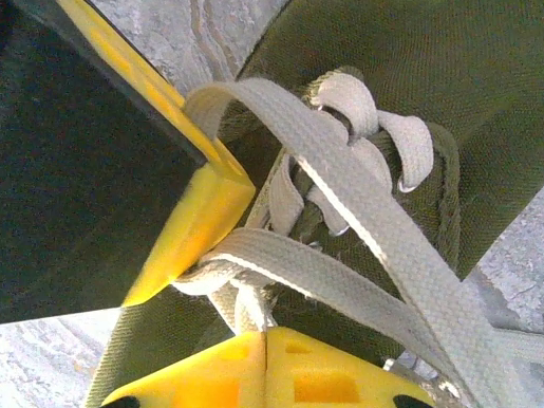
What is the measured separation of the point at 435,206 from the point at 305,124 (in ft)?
0.209

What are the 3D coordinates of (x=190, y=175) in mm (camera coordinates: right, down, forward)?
(-14, -5, 71)

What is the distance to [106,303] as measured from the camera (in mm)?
80

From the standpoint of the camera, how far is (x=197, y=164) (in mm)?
70

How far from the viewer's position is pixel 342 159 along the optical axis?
0.234 feet

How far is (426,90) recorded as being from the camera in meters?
0.119

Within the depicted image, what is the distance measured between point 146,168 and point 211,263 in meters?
0.030

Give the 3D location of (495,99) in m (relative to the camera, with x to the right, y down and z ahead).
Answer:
(0.064, -0.030, 0.118)

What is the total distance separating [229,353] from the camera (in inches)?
3.17

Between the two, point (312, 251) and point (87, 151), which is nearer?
point (87, 151)

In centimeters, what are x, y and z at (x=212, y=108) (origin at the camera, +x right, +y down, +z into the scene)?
(-1.3, -2.0, 8.6)

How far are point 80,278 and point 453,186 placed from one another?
99mm

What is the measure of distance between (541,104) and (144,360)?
0.145 metres

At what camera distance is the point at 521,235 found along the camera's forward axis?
0.157m

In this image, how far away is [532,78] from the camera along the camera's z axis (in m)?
0.118

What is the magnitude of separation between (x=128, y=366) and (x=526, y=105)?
147 mm

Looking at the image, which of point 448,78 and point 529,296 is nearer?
point 448,78

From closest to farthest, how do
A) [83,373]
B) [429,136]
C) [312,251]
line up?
[312,251] < [429,136] < [83,373]

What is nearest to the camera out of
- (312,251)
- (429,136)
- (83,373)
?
(312,251)

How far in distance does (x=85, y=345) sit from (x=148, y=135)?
150mm

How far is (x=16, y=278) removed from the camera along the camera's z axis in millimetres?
68

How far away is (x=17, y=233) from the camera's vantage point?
63 millimetres
